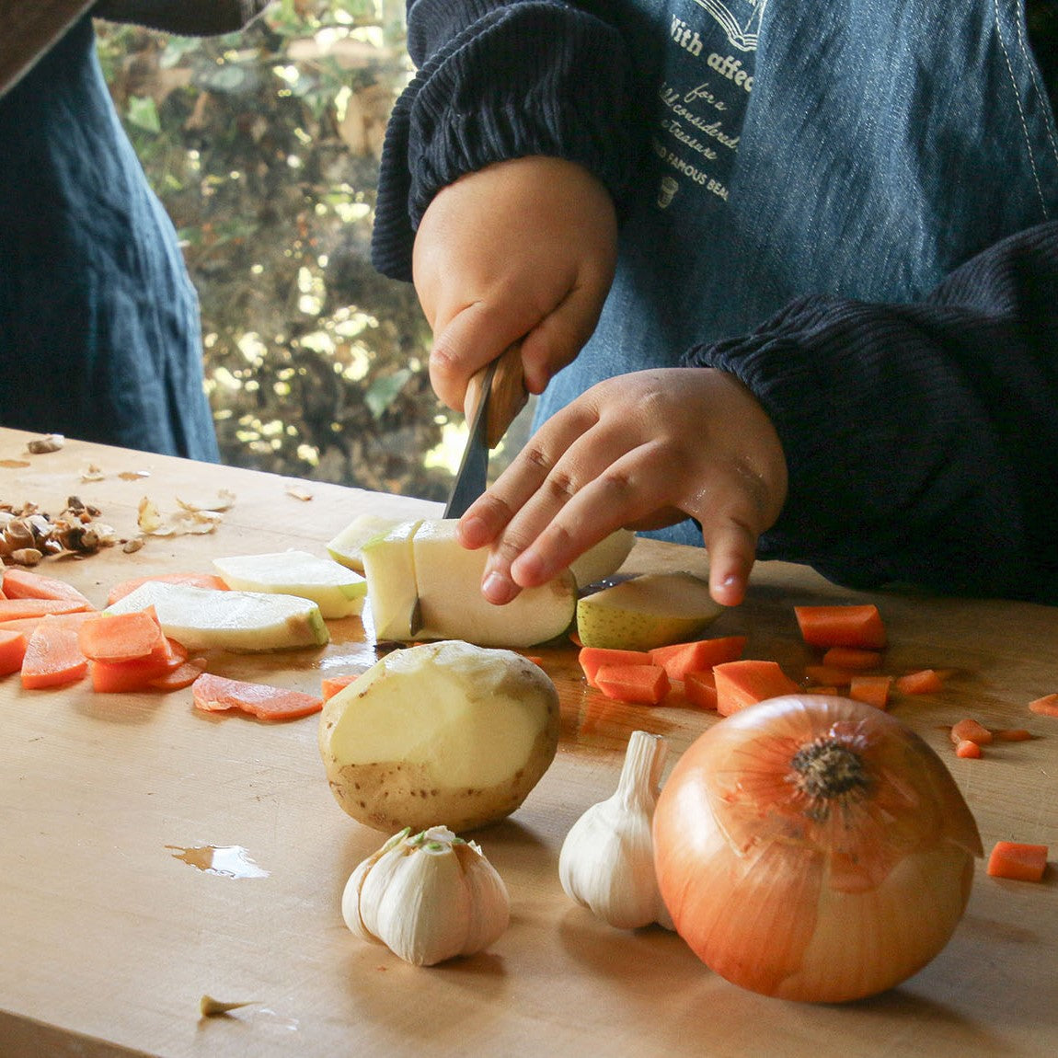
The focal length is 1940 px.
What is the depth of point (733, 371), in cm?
74.5
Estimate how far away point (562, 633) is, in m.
0.752
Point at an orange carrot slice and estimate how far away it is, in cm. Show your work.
Position in the image: (252, 698)
Edges: (191, 689), (322, 707)
Apparent size = sqrt((322 - 191)**2 + (707 - 689)**2) = 132 px
Real size ~ 4.7 cm
Depth = focal length * real size / apparent size = 1940 * 4.7 / 132 = 69.1 cm
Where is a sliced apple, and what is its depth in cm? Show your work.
Position in the image: (228, 617)
Edges: (108, 606), (326, 629)
Apparent size = sqrt((326 - 108)**2 + (629 - 606)**2) = 219 px
Real size ~ 8.4 cm
Depth = focal length * real size / apparent size = 1940 * 8.4 / 219 = 74.4 cm
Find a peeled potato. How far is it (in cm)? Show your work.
Position in the image: (440, 738)
Edges: (324, 765), (557, 707)
Apparent size = sqrt((557 - 324)**2 + (765 - 707)**2) = 240 px
Real size ~ 7.4 cm
Depth = focal length * real size / apparent size = 1940 * 7.4 / 240 = 59.8 cm
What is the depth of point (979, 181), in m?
0.807
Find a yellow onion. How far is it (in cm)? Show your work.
Position in the image: (812, 850)
Edges: (657, 809), (968, 888)
Apparent size = sqrt((968 - 657)**2 + (888 - 809)**2) = 321 px
Real size ~ 8.5 cm
Depth = focal length * real size / apparent size = 1940 * 8.5 / 321 = 51.4 cm
